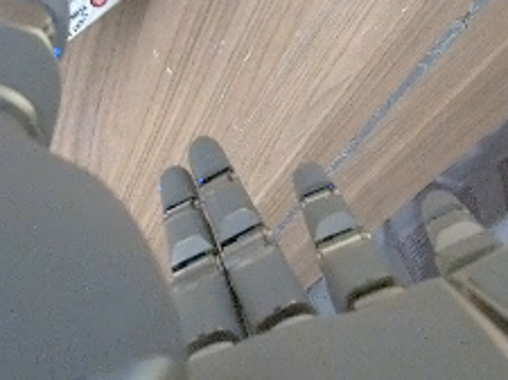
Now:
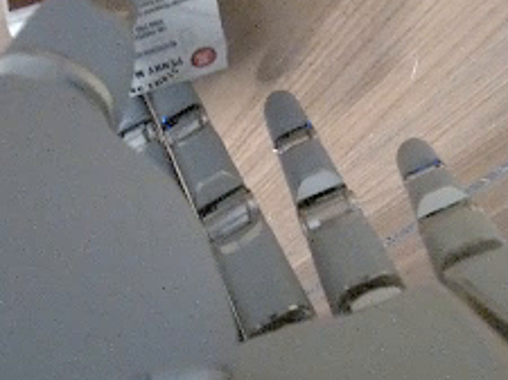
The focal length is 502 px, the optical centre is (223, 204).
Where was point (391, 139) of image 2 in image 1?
[316, 34]
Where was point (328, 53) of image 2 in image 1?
out of view
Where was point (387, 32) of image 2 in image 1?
out of view
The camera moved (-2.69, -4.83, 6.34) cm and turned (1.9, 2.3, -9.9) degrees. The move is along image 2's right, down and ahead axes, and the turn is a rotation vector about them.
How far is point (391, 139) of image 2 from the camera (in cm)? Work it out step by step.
Match in image 1: (316, 34)
Lens distortion: small, but non-square pixels can throw off triangulation
Estimated depth ≈ 26.9 cm
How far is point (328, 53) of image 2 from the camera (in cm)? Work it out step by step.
Match in image 1: out of view, so can't triangulate
Estimated depth ≈ 19.2 cm
